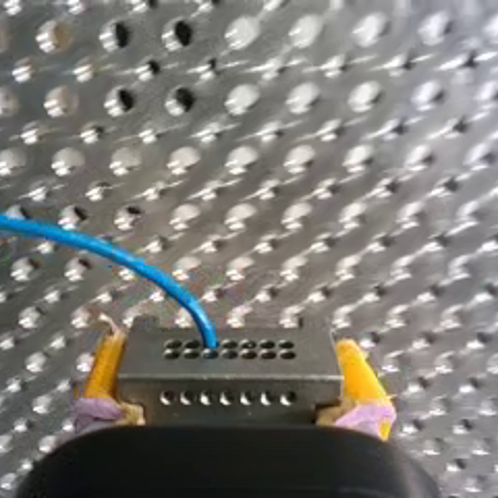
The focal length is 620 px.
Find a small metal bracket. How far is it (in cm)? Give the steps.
Pixel: (258, 380)
Opposite edges: (121, 370), (339, 370)
Size in pixels = 339 − 121 = 218 px
True size ≈ 4.0 cm
Depth = focal length × true size ÷ size in pixels = 620 × 4.0 ÷ 218 = 11.4 cm
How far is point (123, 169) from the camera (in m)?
0.215
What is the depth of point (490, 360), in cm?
24.0
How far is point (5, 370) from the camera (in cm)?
24.9
